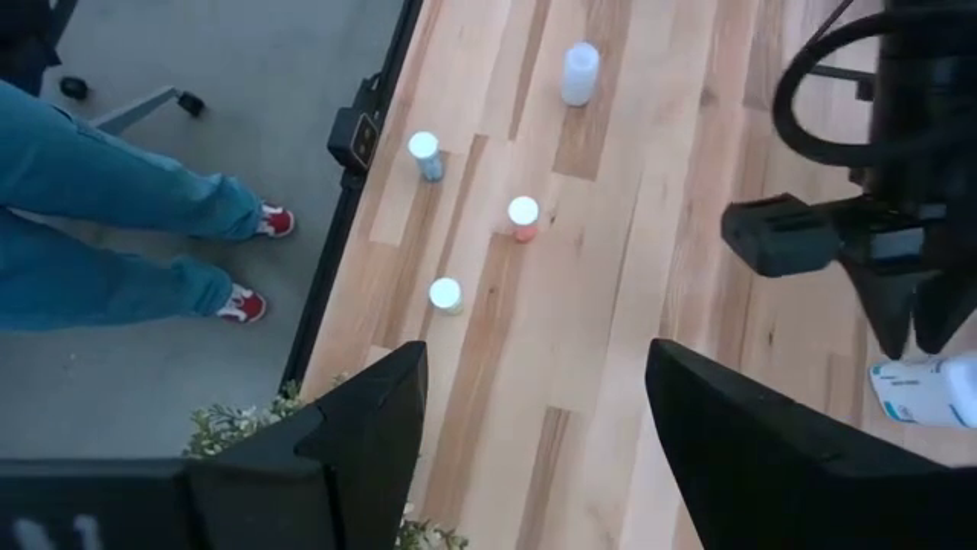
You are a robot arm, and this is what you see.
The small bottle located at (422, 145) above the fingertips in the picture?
Yes
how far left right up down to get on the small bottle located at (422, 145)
Left: 77 mm, up: 10 mm
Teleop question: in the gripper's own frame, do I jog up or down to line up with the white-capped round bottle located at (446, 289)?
Down
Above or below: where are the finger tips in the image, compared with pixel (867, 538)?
Above
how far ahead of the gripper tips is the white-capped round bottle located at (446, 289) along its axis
298 mm
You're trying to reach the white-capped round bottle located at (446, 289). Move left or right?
Left
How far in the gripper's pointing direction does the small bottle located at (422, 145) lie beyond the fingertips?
373 mm
